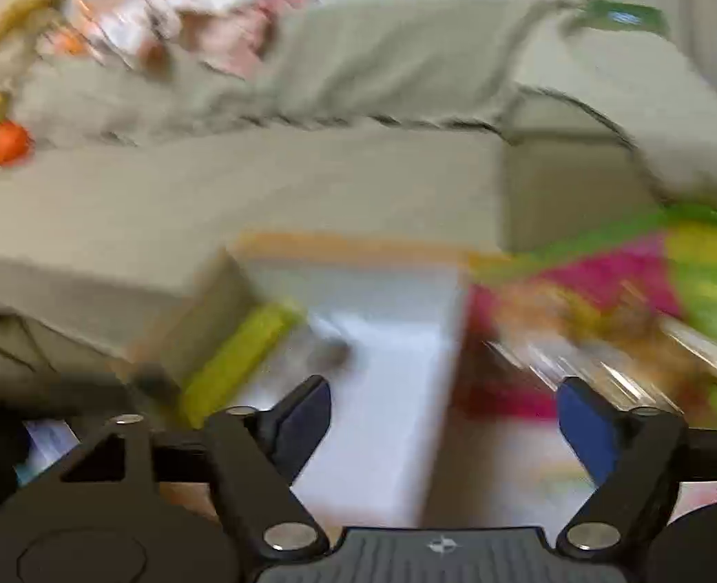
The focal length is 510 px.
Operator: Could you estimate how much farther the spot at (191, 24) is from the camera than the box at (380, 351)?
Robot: 715 mm
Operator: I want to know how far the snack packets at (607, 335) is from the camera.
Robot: 305 mm
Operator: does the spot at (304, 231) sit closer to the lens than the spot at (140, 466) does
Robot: no
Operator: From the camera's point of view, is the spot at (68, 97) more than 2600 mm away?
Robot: no
